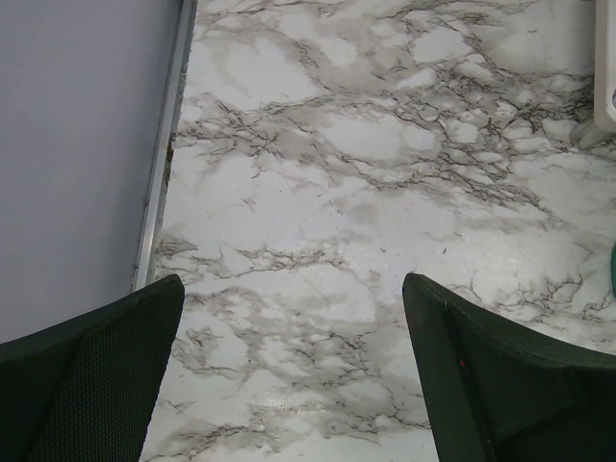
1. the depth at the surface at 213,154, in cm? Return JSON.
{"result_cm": 38.3}
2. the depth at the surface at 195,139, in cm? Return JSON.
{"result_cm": 38.8}
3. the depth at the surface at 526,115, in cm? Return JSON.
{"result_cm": 35.9}
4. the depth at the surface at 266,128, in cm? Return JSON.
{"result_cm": 38.2}
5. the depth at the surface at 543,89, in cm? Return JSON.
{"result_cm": 36.2}
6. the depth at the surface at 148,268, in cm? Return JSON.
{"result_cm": 37.9}
